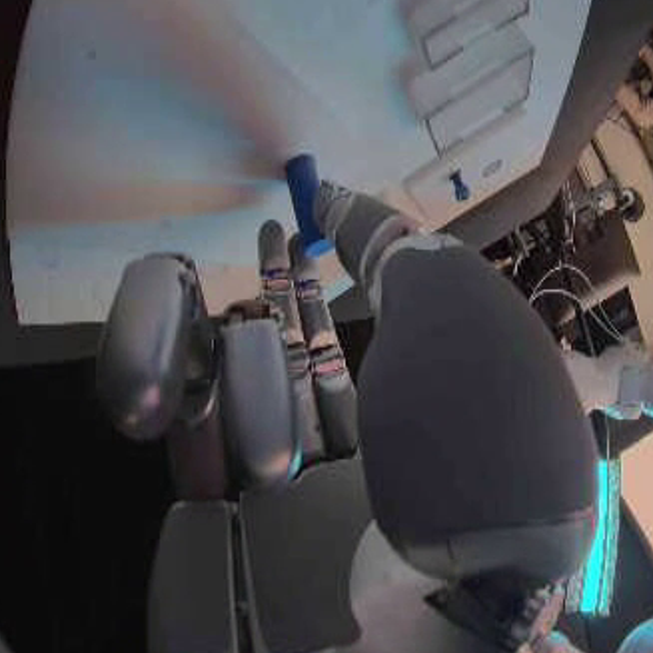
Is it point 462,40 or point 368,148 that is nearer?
point 462,40

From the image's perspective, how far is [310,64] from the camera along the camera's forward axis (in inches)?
3.61

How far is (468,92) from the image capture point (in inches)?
4.08

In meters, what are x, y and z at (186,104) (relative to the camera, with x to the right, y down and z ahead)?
(-0.060, -0.069, 0.088)

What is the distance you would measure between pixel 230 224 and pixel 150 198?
2.27 inches

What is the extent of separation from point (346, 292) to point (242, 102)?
355mm

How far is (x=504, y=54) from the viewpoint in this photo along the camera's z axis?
0.083 metres

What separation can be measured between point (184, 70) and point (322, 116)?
6.9 cm

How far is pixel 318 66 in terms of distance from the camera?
0.094 meters

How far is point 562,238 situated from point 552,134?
550mm

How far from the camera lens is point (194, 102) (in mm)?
89

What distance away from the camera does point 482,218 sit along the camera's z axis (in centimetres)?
37.7

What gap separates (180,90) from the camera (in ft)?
0.267

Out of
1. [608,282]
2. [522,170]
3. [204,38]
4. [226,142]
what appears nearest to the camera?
[204,38]

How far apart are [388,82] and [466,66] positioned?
0.131 ft

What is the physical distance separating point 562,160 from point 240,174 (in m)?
0.433

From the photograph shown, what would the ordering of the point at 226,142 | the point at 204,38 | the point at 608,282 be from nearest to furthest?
1. the point at 204,38
2. the point at 226,142
3. the point at 608,282

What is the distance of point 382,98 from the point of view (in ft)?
0.387

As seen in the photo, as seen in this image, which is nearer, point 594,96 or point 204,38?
point 204,38

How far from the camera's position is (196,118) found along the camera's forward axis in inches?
3.77

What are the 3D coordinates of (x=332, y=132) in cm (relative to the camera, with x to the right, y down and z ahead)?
(0.1, -8.4, 13.1)

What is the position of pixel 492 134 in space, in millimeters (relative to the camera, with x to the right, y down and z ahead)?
(122, -117, 155)

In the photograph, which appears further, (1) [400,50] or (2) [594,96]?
(2) [594,96]
